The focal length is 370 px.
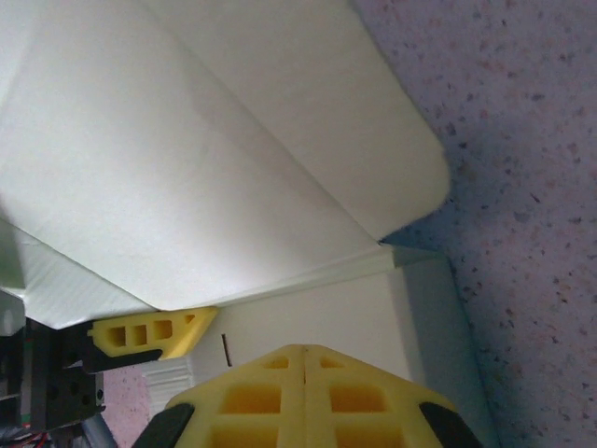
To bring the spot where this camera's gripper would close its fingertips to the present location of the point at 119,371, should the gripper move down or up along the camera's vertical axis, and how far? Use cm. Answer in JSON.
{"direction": "down", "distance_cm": 10.1}

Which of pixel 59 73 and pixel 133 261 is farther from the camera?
pixel 133 261

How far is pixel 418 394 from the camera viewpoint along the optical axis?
0.065 meters

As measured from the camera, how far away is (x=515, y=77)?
0.122 meters

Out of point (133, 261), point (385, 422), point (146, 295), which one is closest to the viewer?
point (385, 422)

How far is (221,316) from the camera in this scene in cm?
22.9

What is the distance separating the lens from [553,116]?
115 millimetres

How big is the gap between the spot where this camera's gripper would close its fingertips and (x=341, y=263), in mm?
42

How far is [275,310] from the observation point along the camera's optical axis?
194mm

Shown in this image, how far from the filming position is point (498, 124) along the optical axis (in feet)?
0.412

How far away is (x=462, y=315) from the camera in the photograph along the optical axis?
13.3 cm

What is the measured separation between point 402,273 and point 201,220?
0.221 feet

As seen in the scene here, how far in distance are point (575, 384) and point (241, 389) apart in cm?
10.8

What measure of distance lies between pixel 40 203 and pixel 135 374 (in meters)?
0.236

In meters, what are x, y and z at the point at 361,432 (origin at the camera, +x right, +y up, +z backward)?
(0.010, -0.033, -0.059)

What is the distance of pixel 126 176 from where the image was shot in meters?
0.114

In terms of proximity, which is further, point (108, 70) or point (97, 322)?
point (97, 322)

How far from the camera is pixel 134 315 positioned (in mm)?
196

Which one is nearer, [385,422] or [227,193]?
[385,422]

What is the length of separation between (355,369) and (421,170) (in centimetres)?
4.4

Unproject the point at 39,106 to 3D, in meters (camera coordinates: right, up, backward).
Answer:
(-0.071, 0.033, -0.099)

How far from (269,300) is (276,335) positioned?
19 millimetres

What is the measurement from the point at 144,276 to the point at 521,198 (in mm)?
156

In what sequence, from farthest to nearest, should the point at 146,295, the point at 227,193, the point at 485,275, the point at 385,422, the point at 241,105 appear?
1. the point at 146,295
2. the point at 485,275
3. the point at 227,193
4. the point at 241,105
5. the point at 385,422

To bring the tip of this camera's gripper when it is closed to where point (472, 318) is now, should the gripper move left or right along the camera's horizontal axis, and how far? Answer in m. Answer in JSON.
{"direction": "right", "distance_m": 0.062}

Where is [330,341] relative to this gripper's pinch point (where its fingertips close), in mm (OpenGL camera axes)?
(13, -18, -76)

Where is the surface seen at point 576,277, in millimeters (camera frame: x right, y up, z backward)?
(86, -16, -112)
